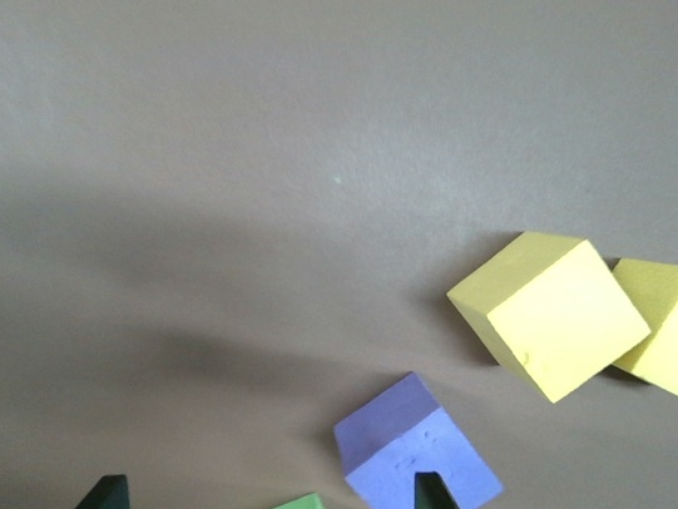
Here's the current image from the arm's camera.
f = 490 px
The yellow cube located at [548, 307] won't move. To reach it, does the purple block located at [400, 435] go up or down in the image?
up
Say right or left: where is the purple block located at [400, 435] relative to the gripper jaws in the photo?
right
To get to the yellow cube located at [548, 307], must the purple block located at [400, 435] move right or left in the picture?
right
